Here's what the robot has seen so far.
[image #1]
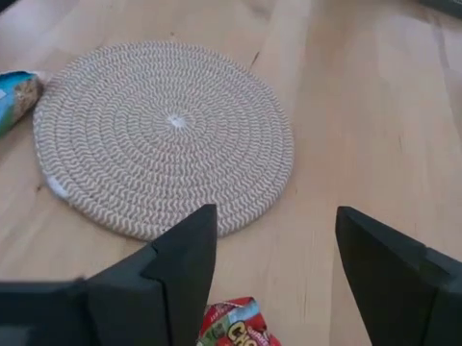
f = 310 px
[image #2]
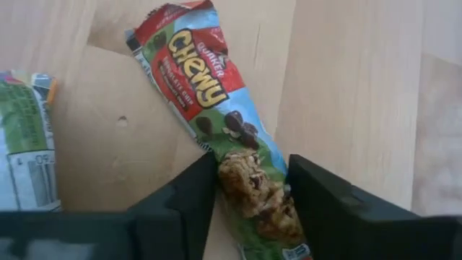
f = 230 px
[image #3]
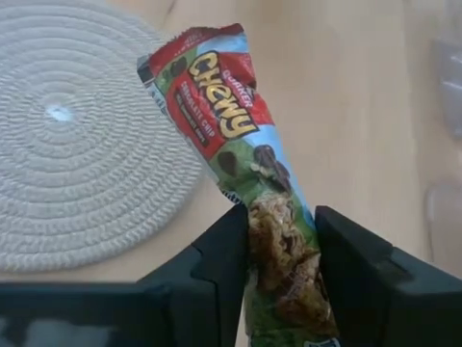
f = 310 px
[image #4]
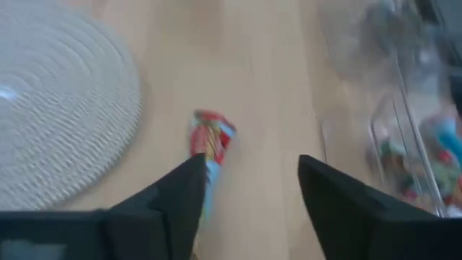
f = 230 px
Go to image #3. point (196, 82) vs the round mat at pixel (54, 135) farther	the round mat at pixel (54, 135)
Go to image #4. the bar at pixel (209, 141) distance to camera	20.4 cm
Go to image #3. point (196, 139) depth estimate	10.3 cm
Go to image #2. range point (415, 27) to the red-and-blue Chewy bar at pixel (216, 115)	15.4 cm
